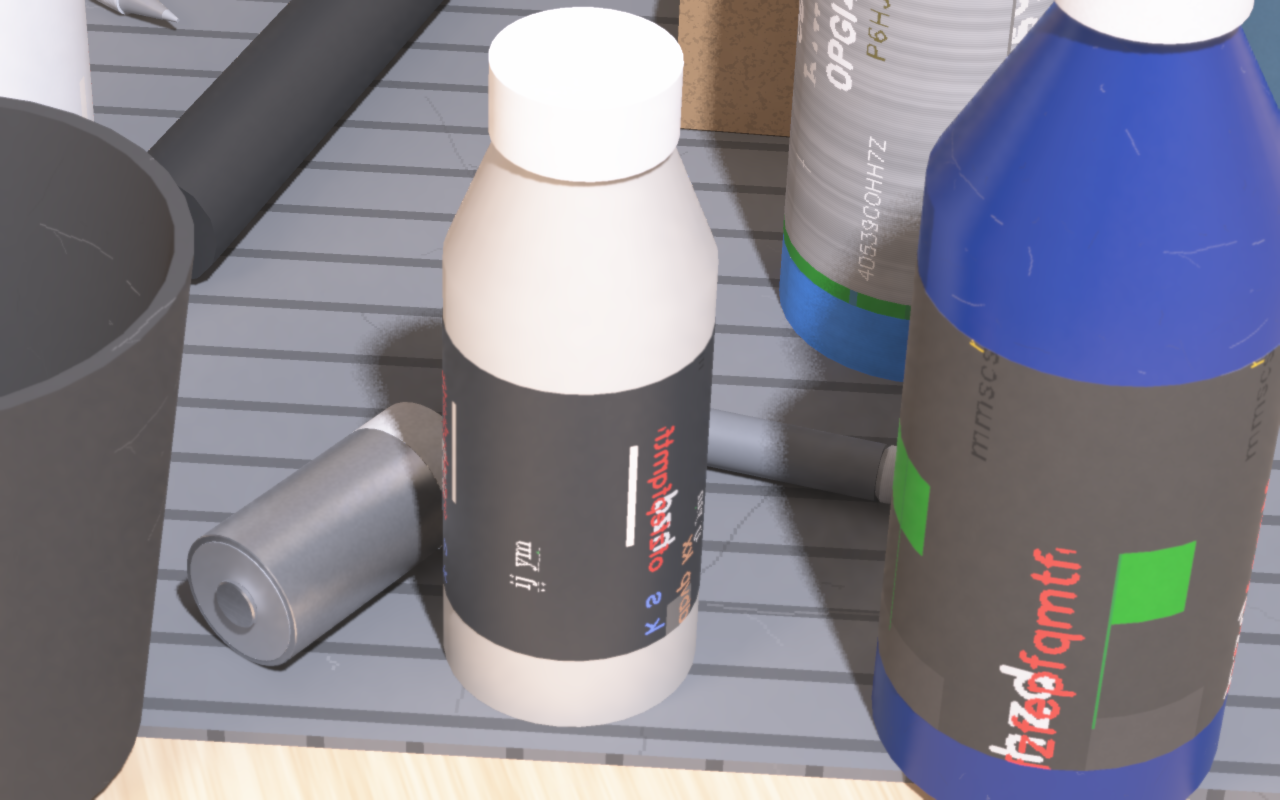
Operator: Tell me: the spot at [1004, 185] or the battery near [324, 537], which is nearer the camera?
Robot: the spot at [1004, 185]
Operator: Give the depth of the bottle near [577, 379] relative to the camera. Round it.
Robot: 52 centimetres
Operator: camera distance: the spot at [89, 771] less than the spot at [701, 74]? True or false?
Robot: true
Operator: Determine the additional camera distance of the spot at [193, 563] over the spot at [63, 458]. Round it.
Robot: 9 centimetres
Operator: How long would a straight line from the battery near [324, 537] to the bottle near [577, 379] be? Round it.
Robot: 7 centimetres
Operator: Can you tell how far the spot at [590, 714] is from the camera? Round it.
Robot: 56 centimetres
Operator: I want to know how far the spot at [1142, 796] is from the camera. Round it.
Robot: 54 centimetres
